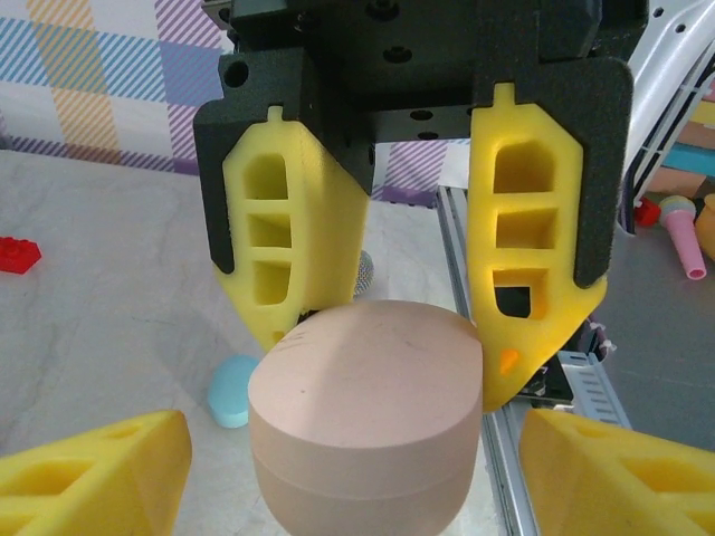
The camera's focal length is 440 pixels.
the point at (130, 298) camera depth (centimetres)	44.3
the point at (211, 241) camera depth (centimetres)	10.2
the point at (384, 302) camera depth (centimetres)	10.0
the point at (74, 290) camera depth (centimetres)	44.2
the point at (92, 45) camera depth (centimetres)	62.2
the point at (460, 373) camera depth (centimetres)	7.5
